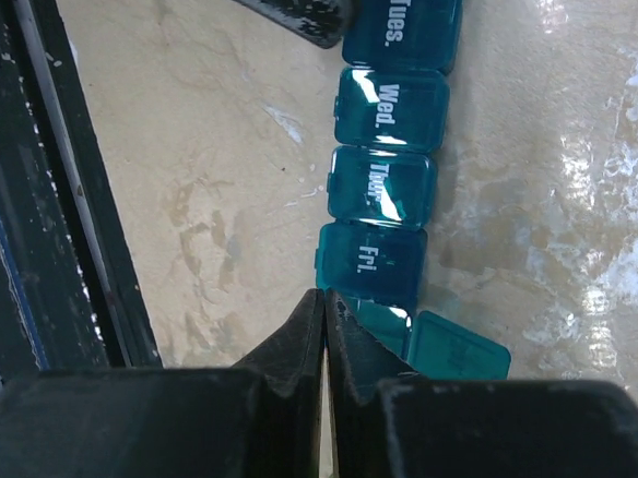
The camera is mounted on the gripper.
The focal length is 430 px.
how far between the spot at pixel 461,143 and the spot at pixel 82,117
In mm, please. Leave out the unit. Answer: 212
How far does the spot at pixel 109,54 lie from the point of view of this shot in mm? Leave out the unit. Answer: 229
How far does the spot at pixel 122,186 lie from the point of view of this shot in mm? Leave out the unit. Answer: 243
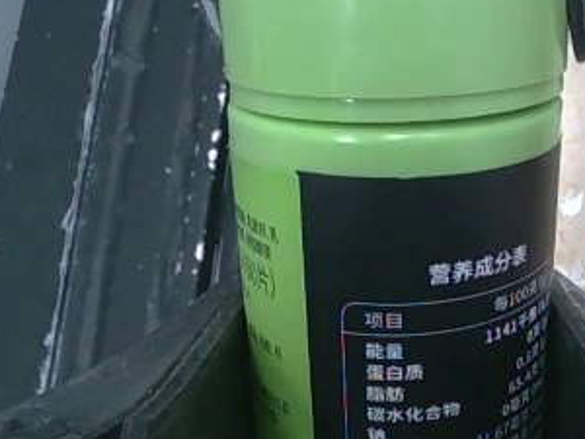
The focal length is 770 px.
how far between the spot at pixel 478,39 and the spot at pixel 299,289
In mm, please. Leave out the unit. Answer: 40
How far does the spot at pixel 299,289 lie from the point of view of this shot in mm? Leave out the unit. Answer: 104
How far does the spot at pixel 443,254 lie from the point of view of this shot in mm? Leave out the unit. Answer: 97
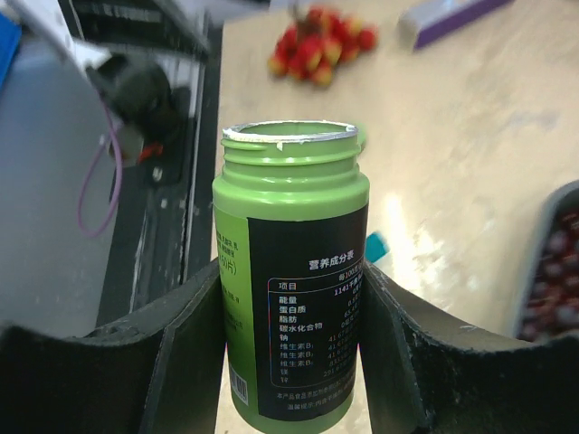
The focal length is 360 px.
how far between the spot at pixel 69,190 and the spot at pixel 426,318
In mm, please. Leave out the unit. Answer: 625
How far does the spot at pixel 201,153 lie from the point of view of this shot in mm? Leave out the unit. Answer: 551
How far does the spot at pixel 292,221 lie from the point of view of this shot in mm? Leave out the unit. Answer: 92
